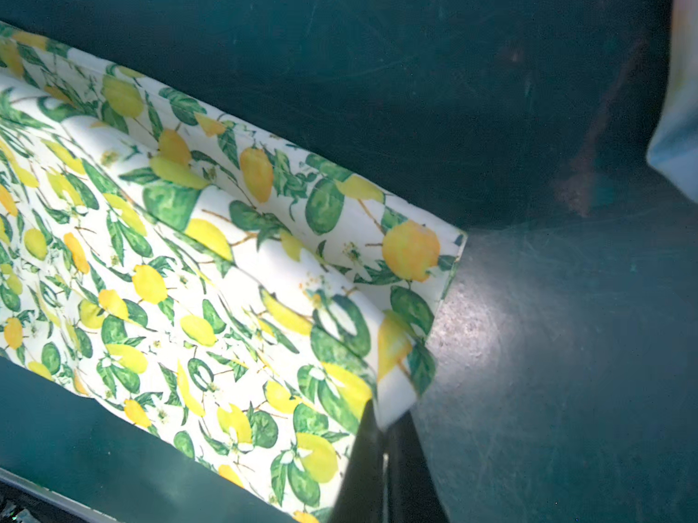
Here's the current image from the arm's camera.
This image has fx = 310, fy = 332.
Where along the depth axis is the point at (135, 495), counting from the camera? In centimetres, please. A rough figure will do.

Approx. 32 centimeters

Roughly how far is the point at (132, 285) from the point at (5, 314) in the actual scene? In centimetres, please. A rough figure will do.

Approx. 15 centimeters

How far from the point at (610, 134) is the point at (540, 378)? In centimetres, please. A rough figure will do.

Approx. 10 centimeters

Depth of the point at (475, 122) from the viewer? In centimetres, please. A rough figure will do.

Approx. 11 centimeters

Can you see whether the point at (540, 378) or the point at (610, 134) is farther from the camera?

The point at (540, 378)

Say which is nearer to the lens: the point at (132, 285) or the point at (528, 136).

The point at (528, 136)

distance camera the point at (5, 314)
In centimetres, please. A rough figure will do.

Approx. 27 centimeters

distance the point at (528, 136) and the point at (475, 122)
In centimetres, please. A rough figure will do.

Approx. 2 centimeters

